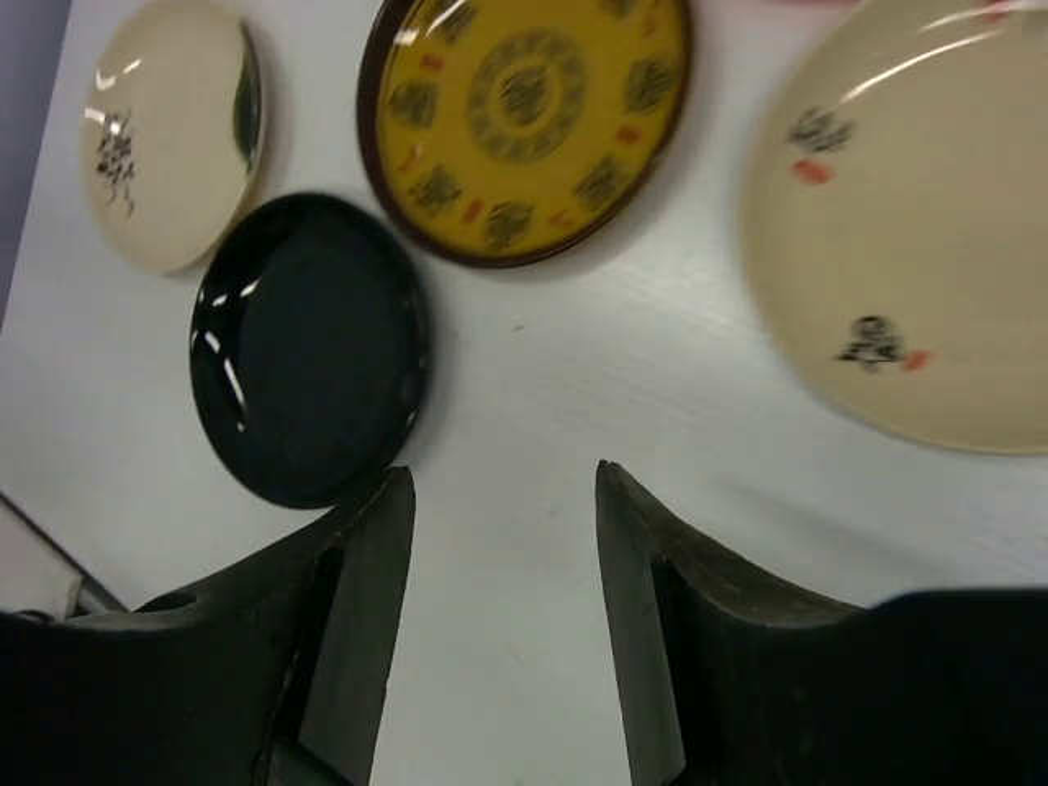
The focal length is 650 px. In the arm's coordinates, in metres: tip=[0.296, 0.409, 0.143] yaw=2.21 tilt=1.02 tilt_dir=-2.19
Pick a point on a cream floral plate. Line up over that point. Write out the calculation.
Cream floral plate: pixel (919, 246)
Going straight down, the gripper lands at: (647, 465)
Offset right in the image ~ 0.094 m
Offset up in the image ~ 0.071 m
Image right, in the arm's axes = (cos(yaw), sin(yaw)) = (cos(2.21), sin(2.21)) = (-0.597, 0.803)
Image up, in the arm's axes = (-sin(yaw), cos(yaw)) = (-0.803, -0.597)
Move = offset right * image right + offset up * image up = 0.094 * (-0.597, 0.803) + 0.071 * (-0.803, -0.597) = (-0.113, 0.033) m
Goal = tip + move = (0.296, 0.409) + (-0.113, 0.033) = (0.183, 0.442) m
Length of the move = sqrt((-0.113)**2 + 0.033**2) = 0.118 m
Lined up already (within 0.02 m)? 0.118 >= 0.02, so no
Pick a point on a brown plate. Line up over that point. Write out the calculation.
Brown plate: pixel (526, 115)
Going straight down, the gripper lands at: (647, 465)
Offset right in the image ~ -0.043 m
Offset up in the image ~ 0.144 m
Image right, in the arm's axes = (cos(yaw), sin(yaw)) = (cos(2.21), sin(2.21)) = (-0.597, 0.803)
Image up, in the arm's axes = (-sin(yaw), cos(yaw)) = (-0.803, -0.597)
Move = offset right * image right + offset up * image up = -0.043 * (-0.597, 0.803) + 0.144 * (-0.803, -0.597) = (-0.090, -0.120) m
Goal = tip + move = (0.296, 0.409) + (-0.090, -0.120) = (0.206, 0.289) m
Length of the move = sqrt((-0.090)**2 + (-0.120)**2) = 0.150 m
Lined up already (within 0.02 m)? 0.150 >= 0.02, so no
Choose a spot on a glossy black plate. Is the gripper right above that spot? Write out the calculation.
Glossy black plate: pixel (307, 347)
Going straight down, the gripper lands at: (647, 465)
Offset right in the image ~ -0.170 m
Offset up in the image ~ 0.058 m
Image right, in the arm's axes = (cos(yaw), sin(yaw)) = (cos(2.21), sin(2.21)) = (-0.597, 0.803)
Image up, in the arm's axes = (-sin(yaw), cos(yaw)) = (-0.803, -0.597)
Move = offset right * image right + offset up * image up = -0.170 * (-0.597, 0.803) + 0.058 * (-0.803, -0.597) = (0.055, -0.171) m
Goal = tip + move = (0.296, 0.409) + (0.055, -0.171) = (0.351, 0.238) m
Length of the move = sqrt(0.055**2 + (-0.171)**2) = 0.180 m
Lined up (within 0.02 m)? 0.180 >= 0.02, so no
